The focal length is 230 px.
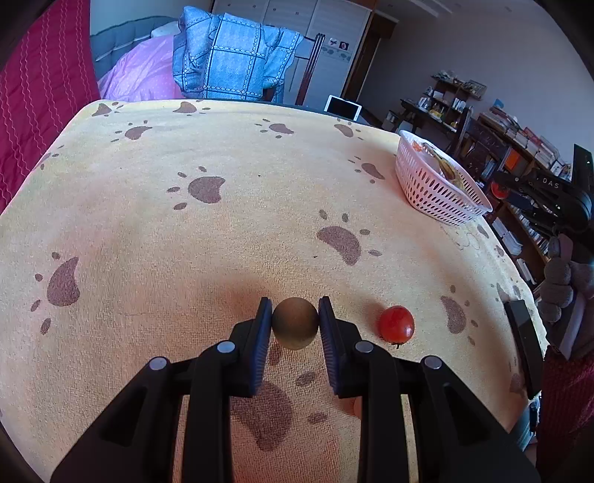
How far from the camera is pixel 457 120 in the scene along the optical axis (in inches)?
75.50

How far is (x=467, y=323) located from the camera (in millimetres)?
189

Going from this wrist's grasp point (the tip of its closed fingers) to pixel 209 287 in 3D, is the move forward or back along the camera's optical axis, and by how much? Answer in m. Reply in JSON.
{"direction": "forward", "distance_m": 0.019}

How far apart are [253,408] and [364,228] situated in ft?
0.650

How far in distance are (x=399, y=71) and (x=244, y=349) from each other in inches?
179.64

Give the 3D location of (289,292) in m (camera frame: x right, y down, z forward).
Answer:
(-0.004, 0.034, 0.166)

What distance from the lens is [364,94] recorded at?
13.018 ft

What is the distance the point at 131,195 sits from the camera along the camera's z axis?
0.175 m

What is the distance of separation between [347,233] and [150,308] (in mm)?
185

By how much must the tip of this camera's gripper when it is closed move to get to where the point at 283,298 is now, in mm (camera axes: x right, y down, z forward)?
(-8, 3, 32)

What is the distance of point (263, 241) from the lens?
18.9 centimetres

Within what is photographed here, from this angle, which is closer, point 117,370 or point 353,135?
point 117,370

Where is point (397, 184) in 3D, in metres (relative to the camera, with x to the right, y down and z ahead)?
(0.164, -0.098, 0.332)

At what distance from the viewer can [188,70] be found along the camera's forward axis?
50.0cm

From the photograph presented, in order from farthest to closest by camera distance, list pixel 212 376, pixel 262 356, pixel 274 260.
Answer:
pixel 274 260 → pixel 262 356 → pixel 212 376

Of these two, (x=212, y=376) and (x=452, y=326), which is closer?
(x=212, y=376)

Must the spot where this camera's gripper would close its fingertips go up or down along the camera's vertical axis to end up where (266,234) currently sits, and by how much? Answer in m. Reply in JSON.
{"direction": "up", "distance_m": 0.044}

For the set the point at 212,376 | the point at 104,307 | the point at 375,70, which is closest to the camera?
the point at 212,376

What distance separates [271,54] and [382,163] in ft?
1.834

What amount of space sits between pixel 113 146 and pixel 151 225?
0.167 meters

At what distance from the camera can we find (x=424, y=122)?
261.3 cm

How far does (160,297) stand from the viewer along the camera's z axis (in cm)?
13.3

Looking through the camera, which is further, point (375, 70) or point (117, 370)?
point (375, 70)

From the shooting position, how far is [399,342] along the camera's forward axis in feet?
0.475

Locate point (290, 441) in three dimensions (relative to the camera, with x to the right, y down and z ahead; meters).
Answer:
(-0.002, 0.116, 0.098)

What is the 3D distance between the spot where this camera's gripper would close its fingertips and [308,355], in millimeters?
39

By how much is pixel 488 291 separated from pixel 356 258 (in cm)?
22.9
